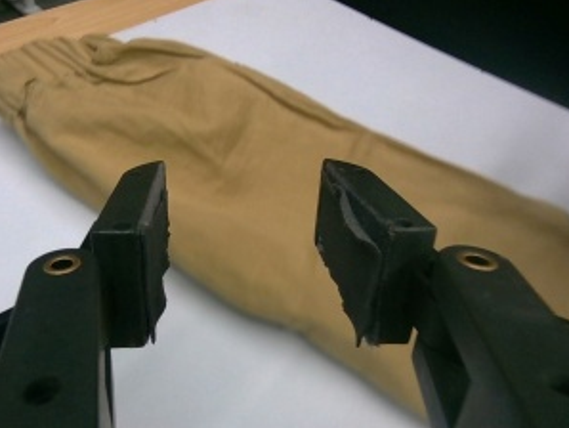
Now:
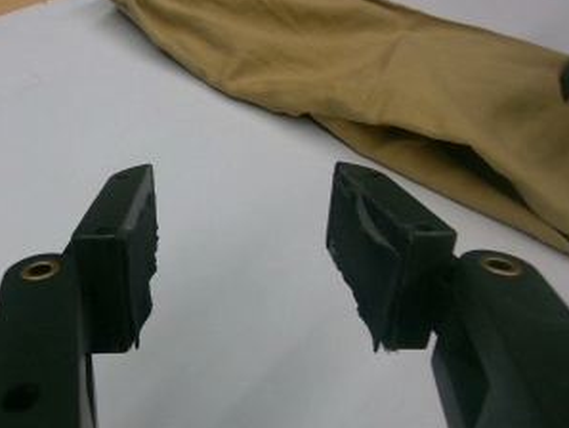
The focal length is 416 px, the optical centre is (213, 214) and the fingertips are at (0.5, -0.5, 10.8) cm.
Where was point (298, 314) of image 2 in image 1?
out of view
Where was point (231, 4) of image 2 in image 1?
[134, 134]
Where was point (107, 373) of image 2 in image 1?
out of view
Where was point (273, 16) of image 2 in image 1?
[187, 148]
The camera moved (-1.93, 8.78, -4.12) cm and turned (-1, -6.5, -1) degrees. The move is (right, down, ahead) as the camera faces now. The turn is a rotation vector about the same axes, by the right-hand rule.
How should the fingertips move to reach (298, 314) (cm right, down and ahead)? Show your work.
Same point in image 1: out of view, so can't triangulate
Depth by eye: about 18.2 cm
Right of the camera = (x - centre x) * depth / focal length = (298 - 213) * 18.2 / 416 = 3.7 cm
Down from the camera = (y - centre y) * depth / focal length = (314 - 214) * 18.2 / 416 = 4.4 cm
Offset = (right, down, depth) - fingertips = (3.7, 4.4, 18.2) - (0.5, -0.5, 10.8) = (3.2, 4.9, 7.4) cm
Between the fingers? no
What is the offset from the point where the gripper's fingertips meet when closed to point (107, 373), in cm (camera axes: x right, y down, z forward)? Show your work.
Same point in image 1: out of view, so can't triangulate
Depth by eye: about 16.1 cm
Right of the camera = (x - centre x) * depth / focal length = (107 - 213) * 16.1 / 416 = -4.1 cm
Down from the camera = (y - centre y) * depth / focal length = (373 - 214) * 16.1 / 416 = 6.2 cm
Offset = (right, down, depth) - fingertips = (-4.1, 6.2, 16.1) - (0.5, -0.5, 10.8) = (-4.6, 6.7, 5.3) cm
Between the fingers? no
